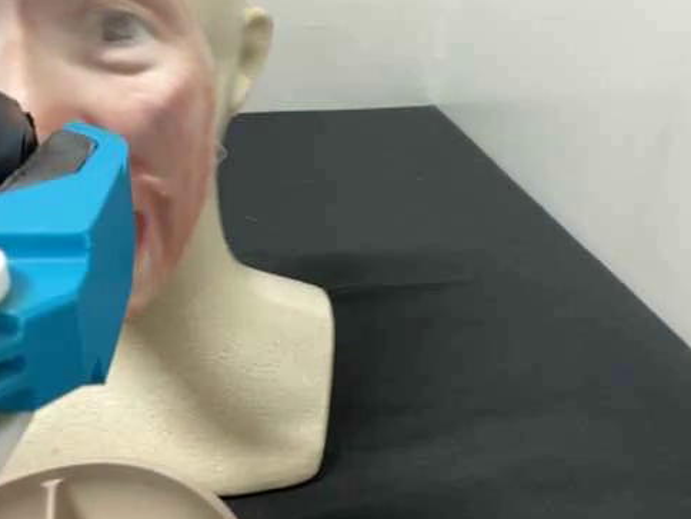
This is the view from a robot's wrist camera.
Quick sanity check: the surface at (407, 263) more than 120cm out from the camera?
No
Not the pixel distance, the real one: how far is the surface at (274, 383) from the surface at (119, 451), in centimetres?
It comes to 8.9cm.
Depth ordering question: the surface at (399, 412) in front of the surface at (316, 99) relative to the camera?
Yes
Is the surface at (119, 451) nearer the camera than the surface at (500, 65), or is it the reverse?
It's the surface at (119, 451).
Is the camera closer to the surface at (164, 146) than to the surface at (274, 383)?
Yes
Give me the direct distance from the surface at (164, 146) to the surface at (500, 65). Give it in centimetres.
About 57.1cm, straight-line.
